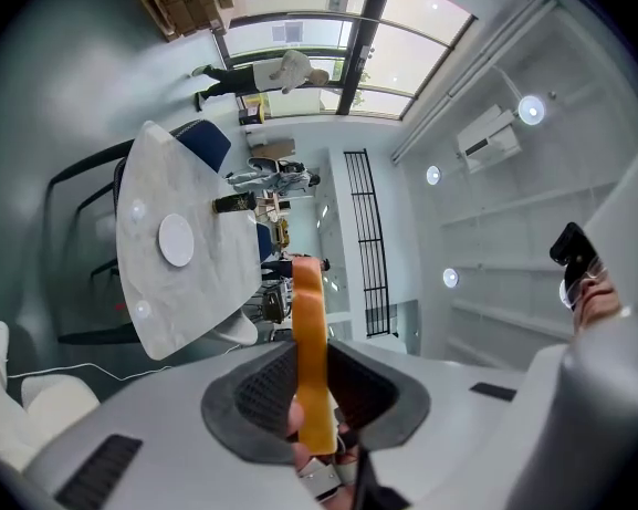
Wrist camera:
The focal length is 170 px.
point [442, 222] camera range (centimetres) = 461.1
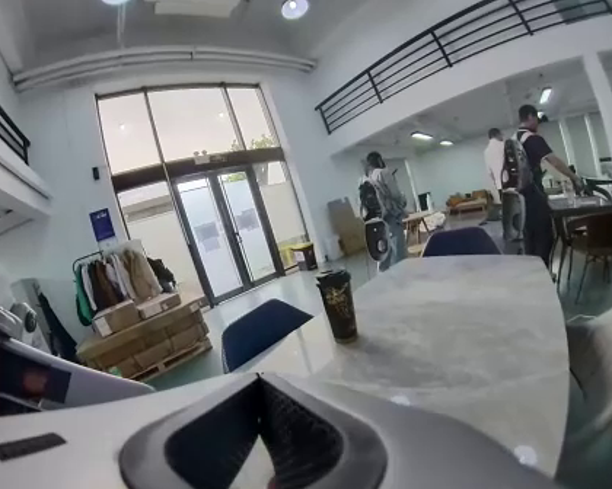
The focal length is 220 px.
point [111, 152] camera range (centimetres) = 257.3
